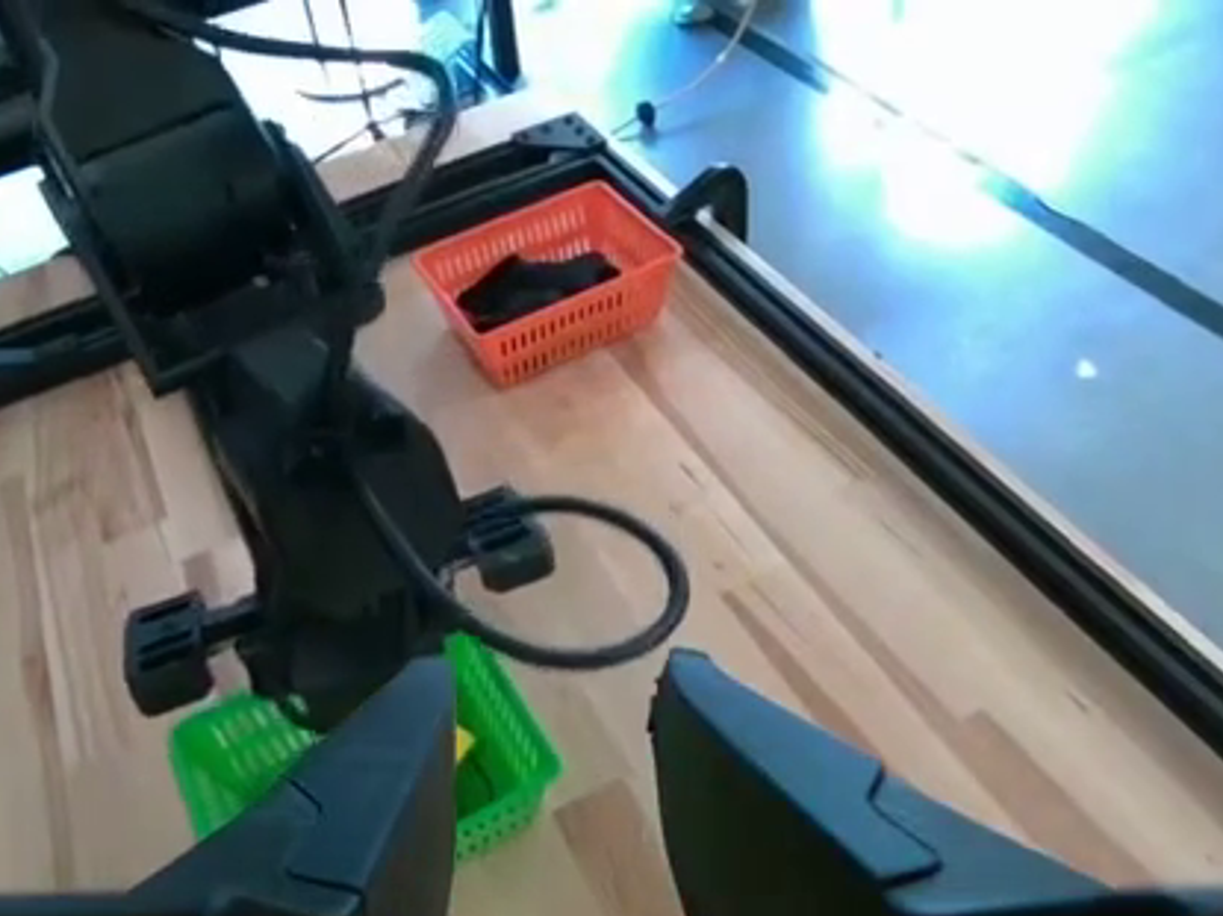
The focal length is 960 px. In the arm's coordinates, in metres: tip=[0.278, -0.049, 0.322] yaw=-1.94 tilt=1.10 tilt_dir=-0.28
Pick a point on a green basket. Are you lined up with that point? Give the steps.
Green basket: at (237, 746)
Going straight down, the gripper lands: below the picture
Error right in the picture ~ -0.179 m
Error up in the picture ~ 0.173 m
Picture right, in the arm's axes = (cos(yaw), sin(yaw)) = (cos(-1.94), sin(-1.94)) = (-0.361, -0.933)
Picture up, in the arm's axes = (-sin(yaw), cos(yaw)) = (0.933, -0.361)
Move = error right * picture right + error up * picture up = -0.179 * (-0.361, -0.933) + 0.173 * (0.933, -0.361) = (0.226, 0.105) m
Goal = tip + move = (0.278, -0.049) + (0.226, 0.105) = (0.504, 0.056) m
Distance to move = sqrt(0.226**2 + 0.105**2) = 0.249 m
Lined up (within 0.02 m)? 0.249 >= 0.02, so no
